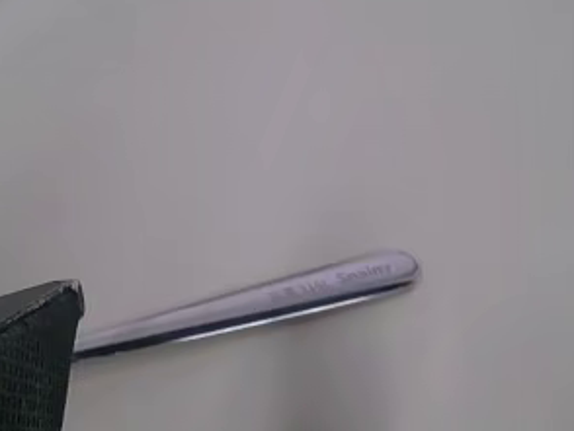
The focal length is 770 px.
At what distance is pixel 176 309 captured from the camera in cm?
18.4

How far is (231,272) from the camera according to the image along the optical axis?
19.3 centimetres

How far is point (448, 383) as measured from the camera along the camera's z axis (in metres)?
0.171

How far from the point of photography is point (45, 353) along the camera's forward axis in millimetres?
86

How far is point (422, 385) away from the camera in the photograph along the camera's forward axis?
17.1 cm

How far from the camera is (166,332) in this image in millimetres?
179

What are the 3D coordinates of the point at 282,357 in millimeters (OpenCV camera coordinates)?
(-1, 33, 175)

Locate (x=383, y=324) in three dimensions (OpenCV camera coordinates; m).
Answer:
(0.022, 0.026, 0.182)

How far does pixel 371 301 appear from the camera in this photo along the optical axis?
187 mm

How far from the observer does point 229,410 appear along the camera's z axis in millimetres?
165

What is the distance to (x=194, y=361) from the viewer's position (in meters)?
0.173
